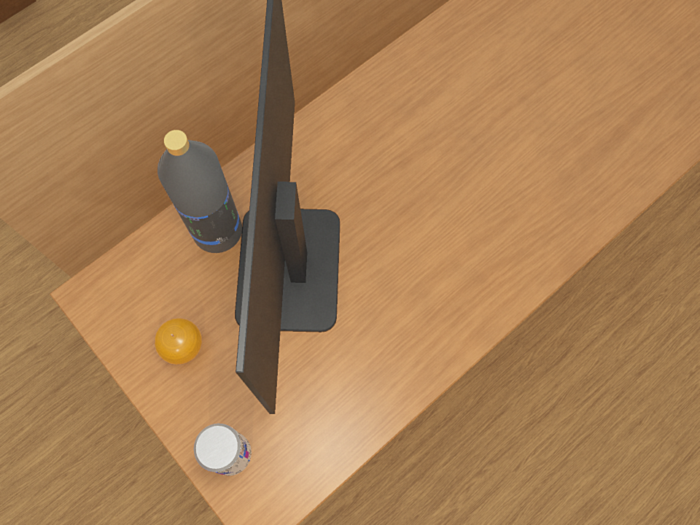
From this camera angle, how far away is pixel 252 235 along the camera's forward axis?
0.738m

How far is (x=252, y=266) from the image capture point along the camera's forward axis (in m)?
0.732

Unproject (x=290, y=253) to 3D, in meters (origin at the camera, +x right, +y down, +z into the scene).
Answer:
(-0.089, -0.014, 1.030)

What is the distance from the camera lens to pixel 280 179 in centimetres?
97.4

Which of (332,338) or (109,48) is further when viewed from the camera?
(109,48)

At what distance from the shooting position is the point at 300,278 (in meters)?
1.143

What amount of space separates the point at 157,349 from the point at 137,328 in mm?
86

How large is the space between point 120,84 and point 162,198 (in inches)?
18.14

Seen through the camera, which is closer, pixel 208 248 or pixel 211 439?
pixel 211 439

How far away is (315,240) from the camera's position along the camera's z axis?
3.902 ft

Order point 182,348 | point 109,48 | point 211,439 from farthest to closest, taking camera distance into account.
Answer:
point 109,48
point 182,348
point 211,439

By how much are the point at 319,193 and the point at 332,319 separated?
236 millimetres

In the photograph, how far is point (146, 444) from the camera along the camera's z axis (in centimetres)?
182.2

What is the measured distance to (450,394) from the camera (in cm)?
186.9

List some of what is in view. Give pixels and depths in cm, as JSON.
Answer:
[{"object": "monitor", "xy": [280, 235], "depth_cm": 96.2}]

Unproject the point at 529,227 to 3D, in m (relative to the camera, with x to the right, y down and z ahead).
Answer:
(0.314, -0.062, 1.210)

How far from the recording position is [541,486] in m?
1.789

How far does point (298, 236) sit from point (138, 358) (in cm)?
36.2
